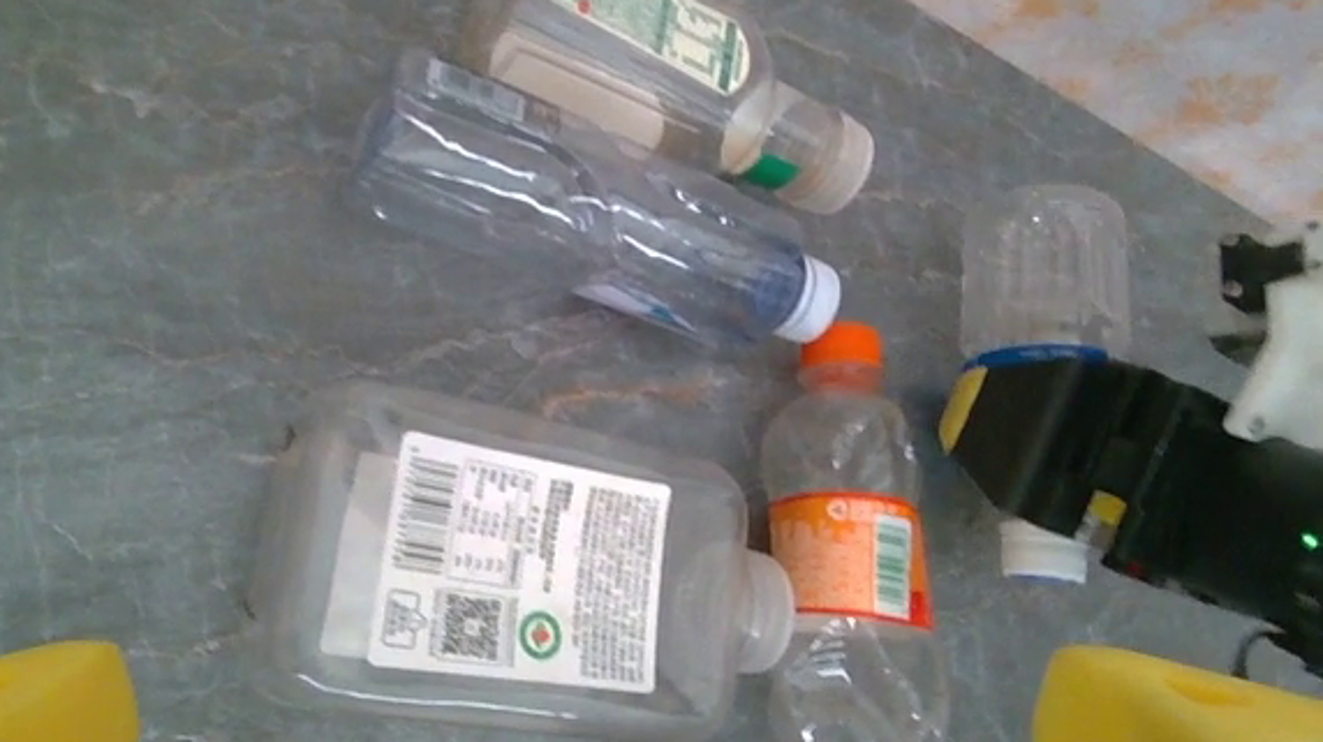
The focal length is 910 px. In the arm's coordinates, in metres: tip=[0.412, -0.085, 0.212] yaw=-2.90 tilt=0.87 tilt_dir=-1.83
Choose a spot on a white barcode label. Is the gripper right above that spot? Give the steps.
White barcode label: pixel (514, 558)
Going straight down, the gripper lands at: (286, 648)
Error right in the image ≈ 0.058 m
Error up in the image ≈ 0.023 m
Image right, in the arm's axes = (cos(yaw), sin(yaw)) = (cos(-2.90), sin(-2.90)) = (-0.971, -0.239)
Image up, in the arm's axes = (-sin(yaw), cos(yaw)) = (0.239, -0.971)
Move = error right × image right + error up × image up = 0.058 × (-0.971, -0.239) + 0.023 × (0.239, -0.971) = (-0.051, -0.036) m
Target = tip + move = (0.412, -0.085) + (-0.051, -0.036) = (0.361, -0.121) m
Length of the move = √((-0.051)² + (-0.036)²) = 0.062 m
Lined up (within 0.02 m)? 0.062 ≥ 0.02, so no
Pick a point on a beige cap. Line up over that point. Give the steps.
Beige cap: pixel (833, 162)
Going straight down, the gripper lands at: (286, 648)
Error right in the image ≈ 0.193 m
Error up in the image ≈ 0.175 m
Image right, in the arm's axes = (cos(yaw), sin(yaw)) = (cos(-2.90), sin(-2.90)) = (-0.971, -0.239)
Image up, in the arm's axes = (-sin(yaw), cos(yaw)) = (0.239, -0.971)
Move = error right × image right + error up × image up = 0.193 × (-0.971, -0.239) + 0.175 × (0.239, -0.971) = (-0.146, -0.216) m
Target = tip + move = (0.412, -0.085) + (-0.146, -0.216) = (0.266, -0.301) m
Length of the move = √((-0.146)² + (-0.216)²) = 0.261 m
Lined up before the move (within 0.02 m)? 0.261 ≥ 0.02, so no
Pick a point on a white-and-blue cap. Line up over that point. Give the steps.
White-and-blue cap: pixel (812, 303)
Going straight down, the gripper lands at: (286, 648)
Error right in the image ≈ 0.180 m
Error up in the image ≈ 0.117 m
Image right, in the arm's axes = (cos(yaw), sin(yaw)) = (cos(-2.90), sin(-2.90)) = (-0.971, -0.239)
Image up, in the arm's axes = (-sin(yaw), cos(yaw)) = (0.239, -0.971)
Move = error right × image right + error up × image up = 0.180 × (-0.971, -0.239) + 0.117 × (0.239, -0.971) = (-0.147, -0.157) m
Target = tip + move = (0.412, -0.085) + (-0.147, -0.157) = (0.265, -0.242) m
Length of the move = √((-0.147)² + (-0.157)²) = 0.215 m
Lined up before the move (within 0.02 m)? 0.215 ≥ 0.02, so no
